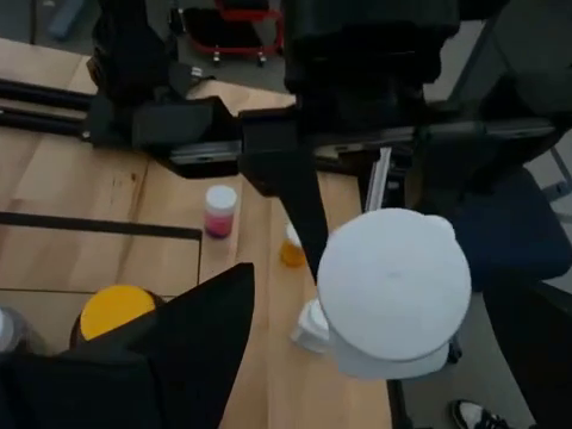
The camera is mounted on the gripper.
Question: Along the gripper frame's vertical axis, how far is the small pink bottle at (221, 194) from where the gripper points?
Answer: 8.1 cm down.

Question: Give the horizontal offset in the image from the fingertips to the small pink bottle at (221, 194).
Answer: 16.1 cm to the left.

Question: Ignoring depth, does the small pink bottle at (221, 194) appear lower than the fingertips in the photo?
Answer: No.

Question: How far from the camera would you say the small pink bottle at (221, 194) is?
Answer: Around 48.1 cm.

